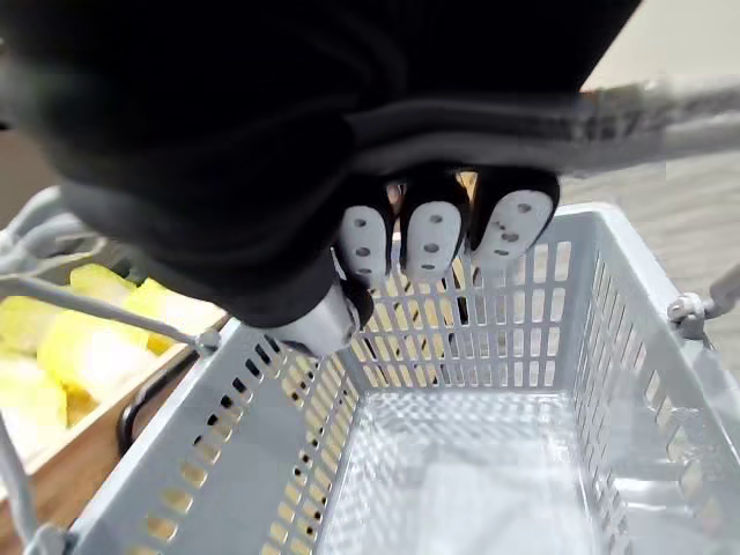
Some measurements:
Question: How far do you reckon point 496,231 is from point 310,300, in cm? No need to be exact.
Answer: 5 cm.

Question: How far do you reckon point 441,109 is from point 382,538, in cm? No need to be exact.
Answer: 34 cm.

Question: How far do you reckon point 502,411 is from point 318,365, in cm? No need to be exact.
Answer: 19 cm.

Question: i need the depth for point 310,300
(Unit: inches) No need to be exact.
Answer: 3 in.

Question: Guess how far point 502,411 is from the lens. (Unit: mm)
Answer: 342 mm.

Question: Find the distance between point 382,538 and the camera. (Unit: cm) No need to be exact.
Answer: 30 cm.

